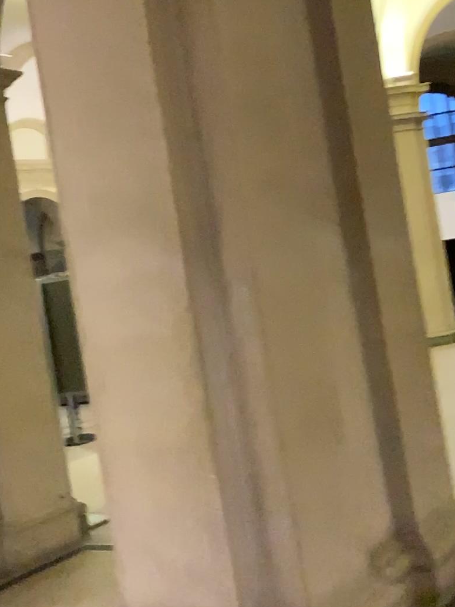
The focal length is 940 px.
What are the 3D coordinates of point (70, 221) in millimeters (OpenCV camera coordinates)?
(-617, -323, 3640)

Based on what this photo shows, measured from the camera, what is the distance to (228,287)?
3.46m

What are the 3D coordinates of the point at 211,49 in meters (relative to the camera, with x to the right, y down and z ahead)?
(-0.06, -0.94, 3.46)

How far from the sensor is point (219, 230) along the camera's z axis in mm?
3460

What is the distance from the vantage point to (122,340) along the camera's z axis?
3554 millimetres

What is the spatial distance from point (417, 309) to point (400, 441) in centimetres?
80

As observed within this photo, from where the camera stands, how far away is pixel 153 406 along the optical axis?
3516mm

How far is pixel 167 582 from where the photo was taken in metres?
3.56

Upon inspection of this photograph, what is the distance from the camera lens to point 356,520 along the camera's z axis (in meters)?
3.98

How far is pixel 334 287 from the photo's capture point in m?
4.12

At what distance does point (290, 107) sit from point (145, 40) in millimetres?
749

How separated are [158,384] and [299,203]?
0.95 metres

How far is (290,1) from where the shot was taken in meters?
4.08

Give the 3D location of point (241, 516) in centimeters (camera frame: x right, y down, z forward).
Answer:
(5, 78, 348)

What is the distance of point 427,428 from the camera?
462 centimetres
